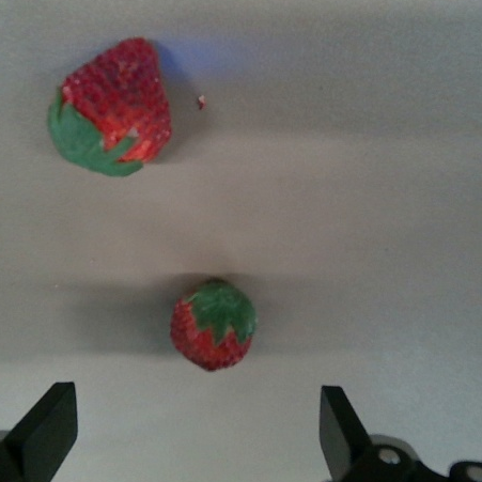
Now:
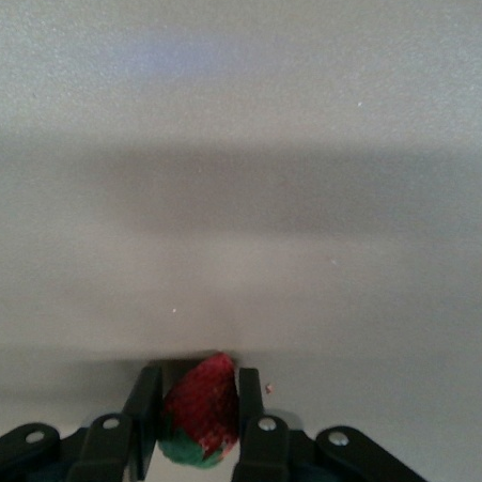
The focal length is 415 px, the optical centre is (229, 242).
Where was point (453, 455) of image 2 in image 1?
[438, 203]
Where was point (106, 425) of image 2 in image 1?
on the gripper
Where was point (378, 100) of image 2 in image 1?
out of view
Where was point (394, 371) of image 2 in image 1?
[366, 75]
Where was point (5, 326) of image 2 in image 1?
out of view
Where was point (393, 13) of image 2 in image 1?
out of view
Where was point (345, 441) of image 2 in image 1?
on the gripper
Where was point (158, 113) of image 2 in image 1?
out of view
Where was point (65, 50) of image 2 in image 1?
out of view
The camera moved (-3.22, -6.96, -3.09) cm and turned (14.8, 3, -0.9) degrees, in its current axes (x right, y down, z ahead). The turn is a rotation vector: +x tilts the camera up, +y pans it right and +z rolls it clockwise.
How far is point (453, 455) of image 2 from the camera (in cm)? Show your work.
In image 1: (438, 203)
Lens distortion: small
Corrected for the turn = (438, 203) rotated by (-14.8, -3, 0.9) degrees = (413, 314)
Shift in y = 314 - 455 = -141 px
Pixels from centre = 314 - 242 = 72 px
Depth = (focal length · move down - pixels from centre · move ahead) / shift = (415 · (-6.96) - 72 · (-3.09)) / (-141) = (-2888.4 - (-222.48)) / (-141) = -2665.92 / (-141) = 18.9 cm
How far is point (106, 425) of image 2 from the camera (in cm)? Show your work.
In image 1: it moves with the camera, so can't triangulate
Depth by eye ≈ 11.6 cm
